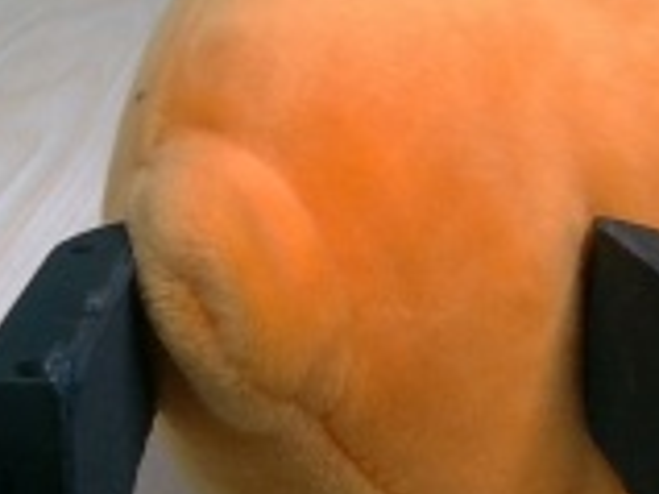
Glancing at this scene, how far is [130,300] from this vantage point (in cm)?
8.6

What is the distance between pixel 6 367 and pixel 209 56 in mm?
40

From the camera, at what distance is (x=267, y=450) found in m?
0.087

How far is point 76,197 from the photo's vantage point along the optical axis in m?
0.214

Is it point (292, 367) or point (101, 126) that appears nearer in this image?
point (292, 367)

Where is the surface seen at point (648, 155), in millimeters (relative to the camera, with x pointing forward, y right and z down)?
(98, 34, -10)

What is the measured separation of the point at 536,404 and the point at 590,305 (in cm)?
1.2

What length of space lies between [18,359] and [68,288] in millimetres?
14

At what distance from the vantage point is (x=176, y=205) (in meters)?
0.085

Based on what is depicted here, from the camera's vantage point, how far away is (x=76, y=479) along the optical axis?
6.9 cm

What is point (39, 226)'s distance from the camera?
206 mm

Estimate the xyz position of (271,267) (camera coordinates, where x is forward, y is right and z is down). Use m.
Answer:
(0.083, -0.005, 0.002)

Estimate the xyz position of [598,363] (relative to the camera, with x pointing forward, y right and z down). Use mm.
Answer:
(93, 27, 12)

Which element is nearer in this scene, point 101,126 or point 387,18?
point 387,18

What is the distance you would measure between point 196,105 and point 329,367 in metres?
0.030

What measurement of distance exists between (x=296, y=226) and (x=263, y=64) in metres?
0.018

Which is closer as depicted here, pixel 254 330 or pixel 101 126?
pixel 254 330

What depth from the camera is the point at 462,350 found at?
0.294 feet

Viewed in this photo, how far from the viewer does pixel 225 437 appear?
8.9 centimetres

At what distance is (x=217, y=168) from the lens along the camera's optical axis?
8.6 cm

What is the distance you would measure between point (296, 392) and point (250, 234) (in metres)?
0.015
